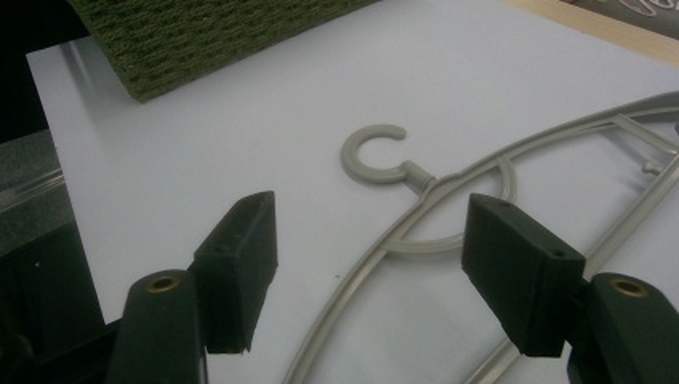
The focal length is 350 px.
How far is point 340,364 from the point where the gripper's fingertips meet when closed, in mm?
116

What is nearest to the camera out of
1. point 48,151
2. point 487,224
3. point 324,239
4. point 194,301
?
point 194,301

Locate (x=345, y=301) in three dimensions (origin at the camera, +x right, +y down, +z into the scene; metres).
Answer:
(0.004, 0.065, 0.207)

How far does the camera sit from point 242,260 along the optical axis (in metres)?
0.075

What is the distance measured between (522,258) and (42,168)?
1476mm

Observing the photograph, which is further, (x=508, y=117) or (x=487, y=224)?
(x=508, y=117)

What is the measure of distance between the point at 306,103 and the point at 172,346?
0.959 ft

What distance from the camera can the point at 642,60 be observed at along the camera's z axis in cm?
33.0

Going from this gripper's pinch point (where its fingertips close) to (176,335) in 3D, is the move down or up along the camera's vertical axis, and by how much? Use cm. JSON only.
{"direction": "down", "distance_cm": 1.7}

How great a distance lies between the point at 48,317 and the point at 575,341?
0.364 meters

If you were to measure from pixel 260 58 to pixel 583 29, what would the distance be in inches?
14.48

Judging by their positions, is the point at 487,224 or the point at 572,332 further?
the point at 487,224

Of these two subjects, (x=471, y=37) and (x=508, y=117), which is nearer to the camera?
(x=508, y=117)

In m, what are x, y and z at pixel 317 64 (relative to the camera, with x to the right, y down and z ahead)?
(-0.022, -0.133, 0.365)

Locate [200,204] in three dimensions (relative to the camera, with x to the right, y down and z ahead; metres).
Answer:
(-0.104, 0.009, 0.261)

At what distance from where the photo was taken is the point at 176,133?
31.2cm

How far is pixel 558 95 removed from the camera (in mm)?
308

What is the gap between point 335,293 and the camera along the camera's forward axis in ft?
0.685

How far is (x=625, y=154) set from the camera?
262 millimetres

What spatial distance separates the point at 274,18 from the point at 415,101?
0.606 feet

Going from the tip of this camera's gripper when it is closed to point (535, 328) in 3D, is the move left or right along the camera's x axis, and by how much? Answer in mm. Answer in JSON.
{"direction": "right", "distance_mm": 33}

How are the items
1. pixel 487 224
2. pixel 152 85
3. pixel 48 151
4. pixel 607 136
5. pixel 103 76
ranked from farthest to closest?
pixel 48 151 > pixel 103 76 > pixel 152 85 > pixel 607 136 > pixel 487 224

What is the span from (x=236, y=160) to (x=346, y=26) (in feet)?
0.757

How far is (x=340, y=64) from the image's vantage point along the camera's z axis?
14.24 inches

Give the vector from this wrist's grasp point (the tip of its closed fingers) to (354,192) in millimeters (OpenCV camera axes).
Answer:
(3, -6, 147)

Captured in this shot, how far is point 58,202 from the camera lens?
3.463ft

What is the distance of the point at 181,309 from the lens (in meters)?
0.062
